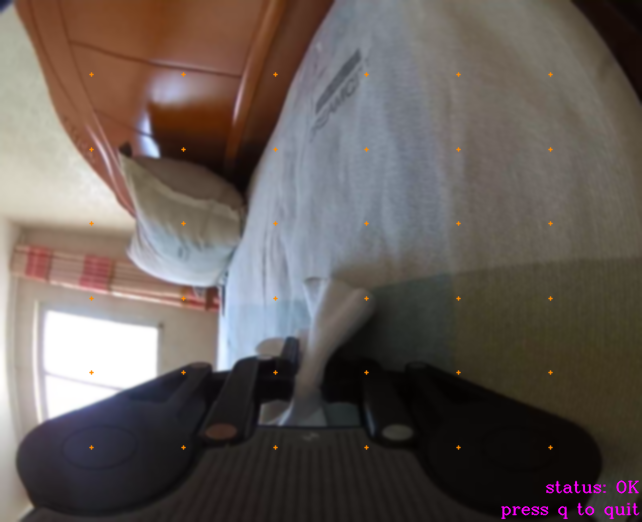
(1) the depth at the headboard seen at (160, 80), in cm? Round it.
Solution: 40 centimetres.
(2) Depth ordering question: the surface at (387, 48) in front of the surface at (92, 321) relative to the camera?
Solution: Yes.
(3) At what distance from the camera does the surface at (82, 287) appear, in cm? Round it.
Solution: 204 centimetres.
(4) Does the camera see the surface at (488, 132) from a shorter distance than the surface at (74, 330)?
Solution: Yes.
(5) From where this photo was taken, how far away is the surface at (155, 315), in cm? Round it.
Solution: 239 centimetres.
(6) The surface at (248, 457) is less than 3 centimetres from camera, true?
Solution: No.
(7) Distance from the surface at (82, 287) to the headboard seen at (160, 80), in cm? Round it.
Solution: 241 centimetres.
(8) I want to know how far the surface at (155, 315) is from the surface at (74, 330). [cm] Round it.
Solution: 92 centimetres.
